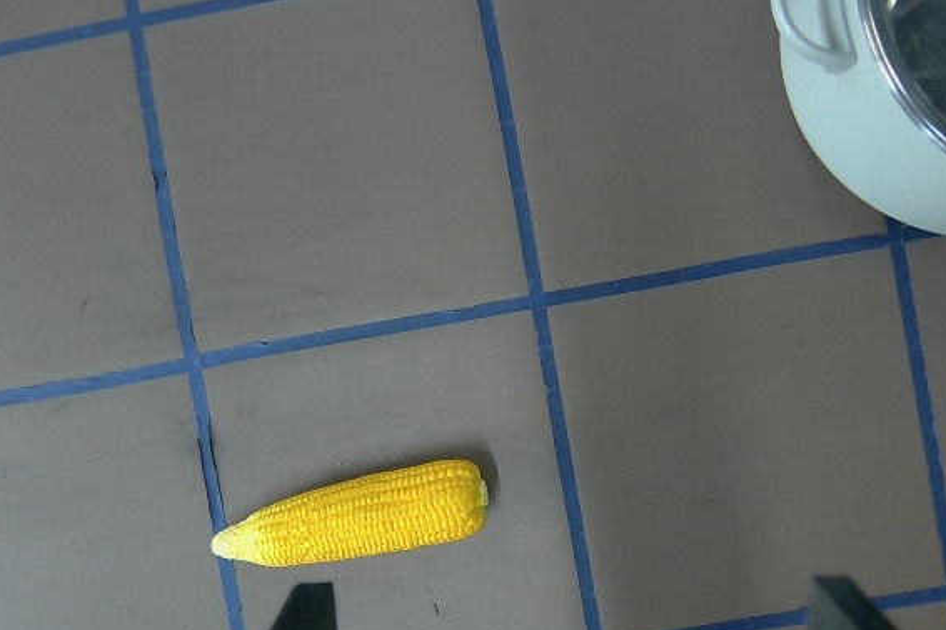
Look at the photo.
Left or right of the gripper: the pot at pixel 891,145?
right

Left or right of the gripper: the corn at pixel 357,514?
left

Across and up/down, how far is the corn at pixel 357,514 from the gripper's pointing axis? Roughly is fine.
left by 0.10 metres / down by 0.10 metres

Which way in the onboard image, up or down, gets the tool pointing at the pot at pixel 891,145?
up

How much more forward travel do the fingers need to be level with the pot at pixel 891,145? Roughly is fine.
0.26 metres

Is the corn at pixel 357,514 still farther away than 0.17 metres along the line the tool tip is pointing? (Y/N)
Y

